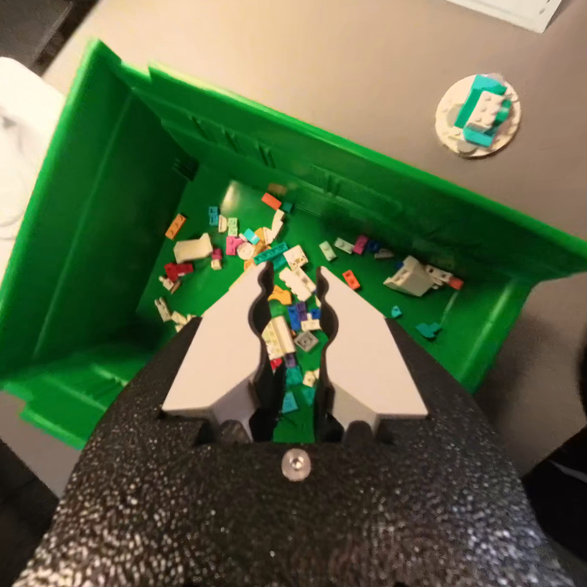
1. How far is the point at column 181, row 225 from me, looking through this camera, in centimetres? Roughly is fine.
23
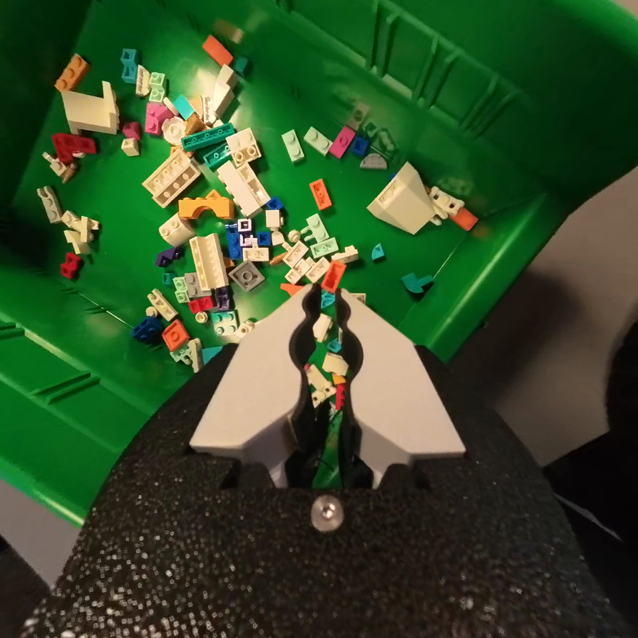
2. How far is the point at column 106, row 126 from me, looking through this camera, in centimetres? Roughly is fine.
17
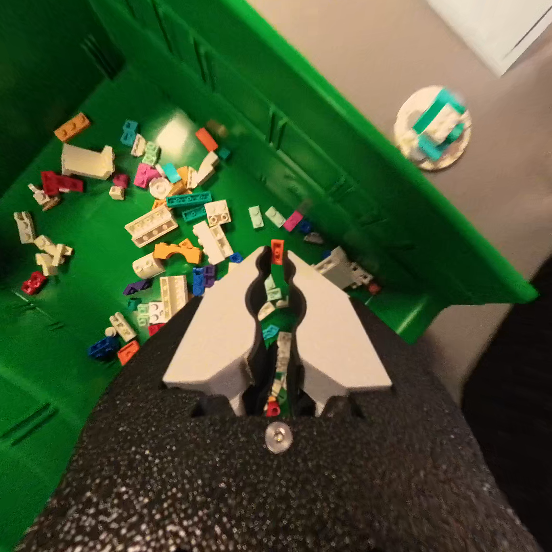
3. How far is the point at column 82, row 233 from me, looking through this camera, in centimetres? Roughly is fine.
17
